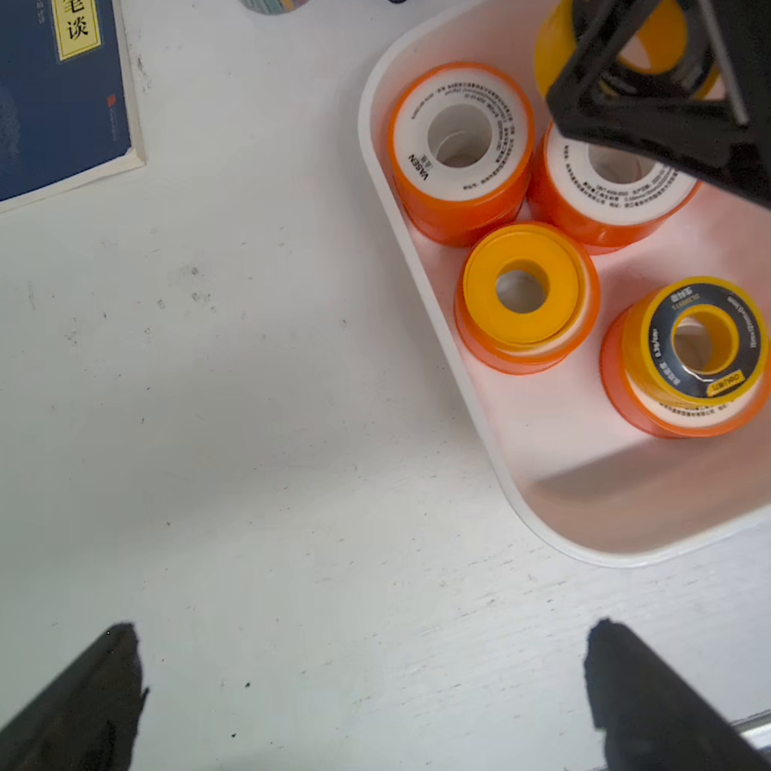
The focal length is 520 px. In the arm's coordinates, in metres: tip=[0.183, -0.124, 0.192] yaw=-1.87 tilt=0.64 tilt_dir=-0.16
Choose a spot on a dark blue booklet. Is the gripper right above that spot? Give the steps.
Dark blue booklet: pixel (33, 45)
Going straight down, the gripper lands at: (416, 520)
Error right in the picture ≈ -0.250 m
Error up in the picture ≈ 0.285 m
Picture right, in the arm's axes = (cos(yaw), sin(yaw)) = (cos(-1.87), sin(-1.87)) = (-0.295, -0.956)
Picture up, in the arm's axes = (-sin(yaw), cos(yaw)) = (0.956, -0.295)
Move = error right × picture right + error up × picture up = -0.250 × (-0.295, -0.956) + 0.285 × (0.956, -0.295) = (0.346, 0.155) m
Goal = tip + move = (0.183, -0.124) + (0.346, 0.155) = (0.529, 0.031) m
Distance to move = √(0.346² + 0.155²) = 0.379 m
Lined up (within 0.02 m)? 0.379 ≥ 0.02, so no
